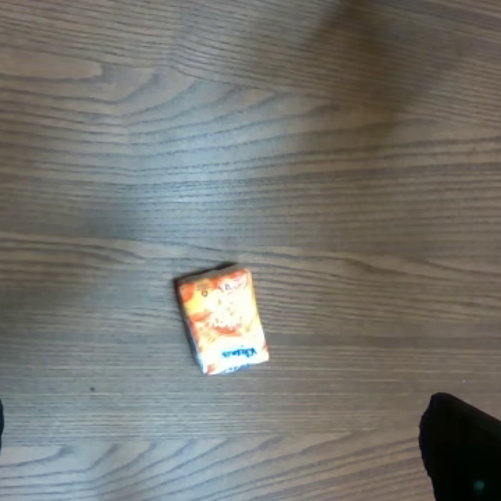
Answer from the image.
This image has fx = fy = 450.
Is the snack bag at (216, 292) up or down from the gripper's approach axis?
Down.
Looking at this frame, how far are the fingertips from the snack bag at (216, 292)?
About 230 mm.
